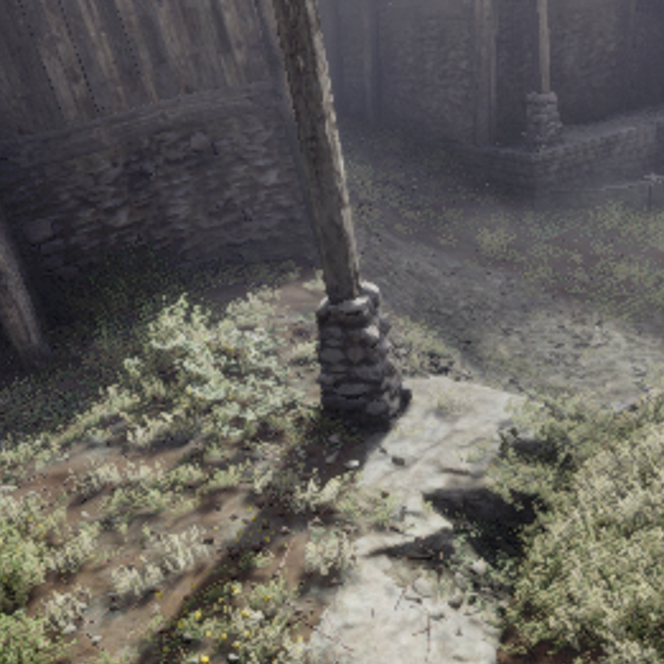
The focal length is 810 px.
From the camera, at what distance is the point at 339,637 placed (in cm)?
539

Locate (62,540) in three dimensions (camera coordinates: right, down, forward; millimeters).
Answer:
(-2250, 1791, 6902)

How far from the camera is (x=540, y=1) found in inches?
776

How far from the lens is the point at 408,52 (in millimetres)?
24161

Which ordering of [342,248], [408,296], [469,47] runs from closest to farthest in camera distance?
1. [342,248]
2. [408,296]
3. [469,47]

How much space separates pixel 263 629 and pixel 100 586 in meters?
1.66

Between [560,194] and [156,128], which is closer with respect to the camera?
[156,128]

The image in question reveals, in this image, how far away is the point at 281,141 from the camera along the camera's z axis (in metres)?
14.0

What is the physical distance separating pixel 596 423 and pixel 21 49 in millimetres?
9196

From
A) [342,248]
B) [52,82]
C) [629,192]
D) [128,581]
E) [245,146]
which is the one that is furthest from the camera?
[629,192]

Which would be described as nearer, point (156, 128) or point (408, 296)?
point (156, 128)

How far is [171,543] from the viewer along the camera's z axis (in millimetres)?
6513

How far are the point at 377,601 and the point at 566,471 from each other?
250cm

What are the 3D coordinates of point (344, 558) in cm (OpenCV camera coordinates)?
(10, 178, 617)

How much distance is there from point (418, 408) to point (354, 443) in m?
0.97

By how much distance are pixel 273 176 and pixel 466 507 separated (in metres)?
8.20

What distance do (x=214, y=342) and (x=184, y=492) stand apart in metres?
3.37

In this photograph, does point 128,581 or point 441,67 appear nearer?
point 128,581

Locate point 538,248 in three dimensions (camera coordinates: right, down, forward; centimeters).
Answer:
(461, -174, 1831)

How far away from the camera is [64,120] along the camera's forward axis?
12.6 m

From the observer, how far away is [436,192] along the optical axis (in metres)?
21.4

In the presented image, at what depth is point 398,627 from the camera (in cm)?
558

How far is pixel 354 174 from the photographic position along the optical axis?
66.4 ft
